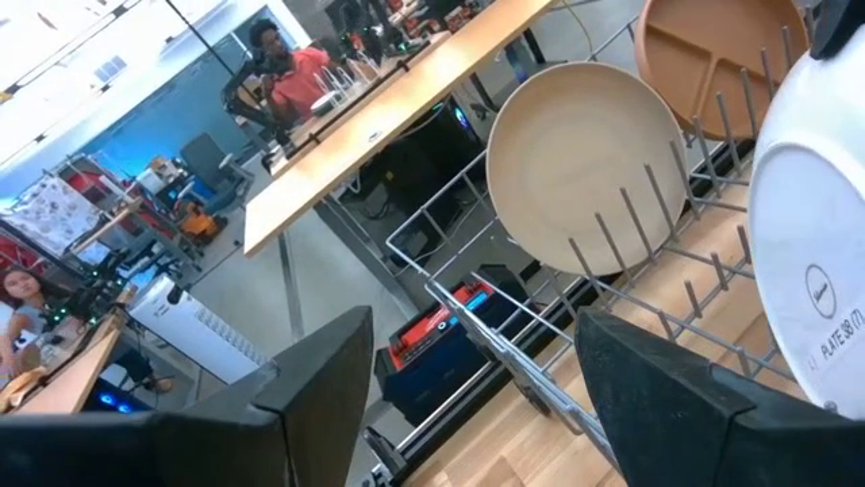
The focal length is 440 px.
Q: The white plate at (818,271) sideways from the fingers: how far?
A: right by 15.6 cm
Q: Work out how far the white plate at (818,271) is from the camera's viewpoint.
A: approx. 18.9 cm
